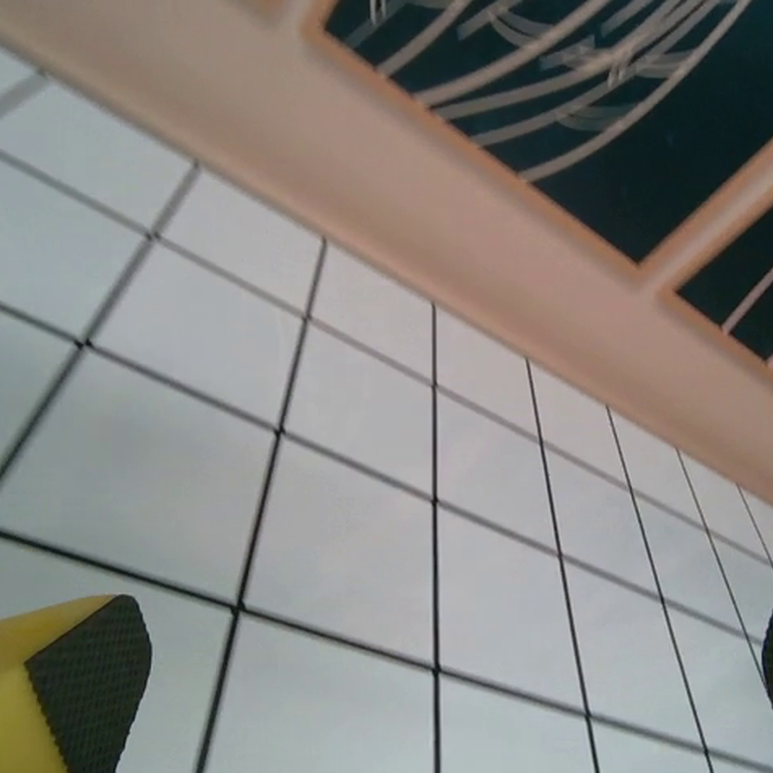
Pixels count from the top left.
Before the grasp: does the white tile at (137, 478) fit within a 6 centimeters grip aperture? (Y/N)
N
